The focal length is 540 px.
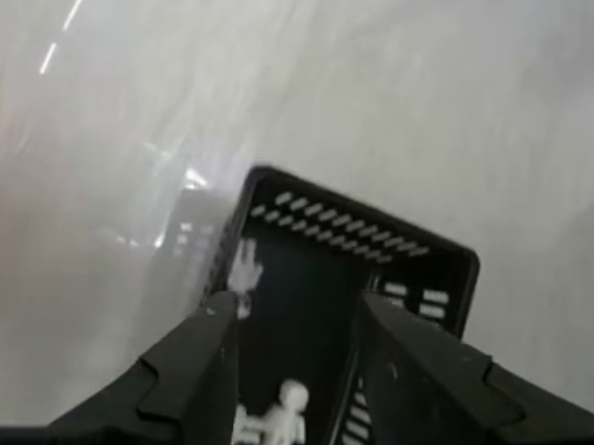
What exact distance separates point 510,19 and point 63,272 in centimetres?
28.2

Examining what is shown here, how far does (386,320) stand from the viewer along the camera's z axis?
0.092 meters

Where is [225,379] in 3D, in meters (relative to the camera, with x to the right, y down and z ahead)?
(-0.011, 0.024, 0.080)

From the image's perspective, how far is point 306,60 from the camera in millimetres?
265

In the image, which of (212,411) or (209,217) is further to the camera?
(209,217)

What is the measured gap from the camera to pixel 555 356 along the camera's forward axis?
33.4cm

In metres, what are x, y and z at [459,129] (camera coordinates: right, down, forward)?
(0.089, -0.051, 0.305)

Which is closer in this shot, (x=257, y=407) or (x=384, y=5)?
(x=257, y=407)

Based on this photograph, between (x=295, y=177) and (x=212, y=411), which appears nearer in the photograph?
(x=212, y=411)

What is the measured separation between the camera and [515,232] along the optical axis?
12.68 inches

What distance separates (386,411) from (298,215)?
0.144 metres

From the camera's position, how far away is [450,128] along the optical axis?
0.993 feet

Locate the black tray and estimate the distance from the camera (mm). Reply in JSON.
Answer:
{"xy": [412, 252], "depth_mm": 242}

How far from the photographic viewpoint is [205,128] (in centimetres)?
24.3

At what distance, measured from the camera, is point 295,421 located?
24.5 centimetres

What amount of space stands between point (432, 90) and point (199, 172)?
0.139 m

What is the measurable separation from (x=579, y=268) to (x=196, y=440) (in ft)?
1.107

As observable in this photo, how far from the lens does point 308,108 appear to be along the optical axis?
0.265 m
